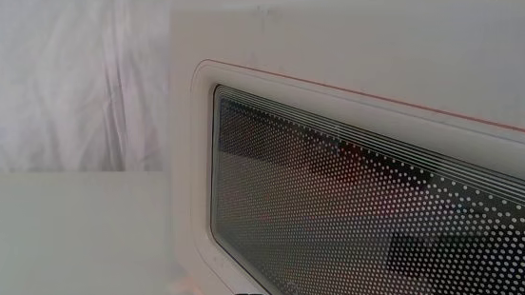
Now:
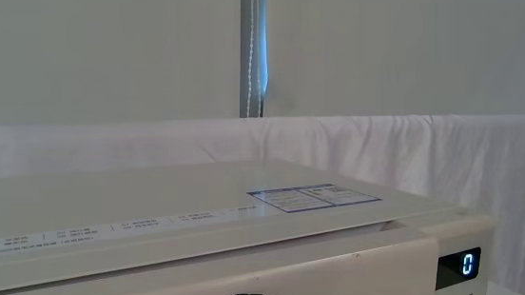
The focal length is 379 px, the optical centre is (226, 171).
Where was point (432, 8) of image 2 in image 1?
out of view
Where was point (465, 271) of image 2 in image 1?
out of view
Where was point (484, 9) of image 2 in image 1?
out of view
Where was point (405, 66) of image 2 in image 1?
out of view
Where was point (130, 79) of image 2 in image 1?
out of view
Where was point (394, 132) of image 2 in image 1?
out of view
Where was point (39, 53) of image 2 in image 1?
out of view
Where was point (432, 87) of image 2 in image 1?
out of view
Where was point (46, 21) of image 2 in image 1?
out of view
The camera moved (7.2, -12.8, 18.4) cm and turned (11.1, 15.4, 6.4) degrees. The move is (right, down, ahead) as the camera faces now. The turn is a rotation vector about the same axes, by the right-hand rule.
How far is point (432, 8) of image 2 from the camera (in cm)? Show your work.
Same point in image 1: out of view, so can't triangulate
Depth ≈ 97.1 cm
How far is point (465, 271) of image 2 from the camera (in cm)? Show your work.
Same point in image 1: out of view, so can't triangulate
Depth ≈ 27.1 cm
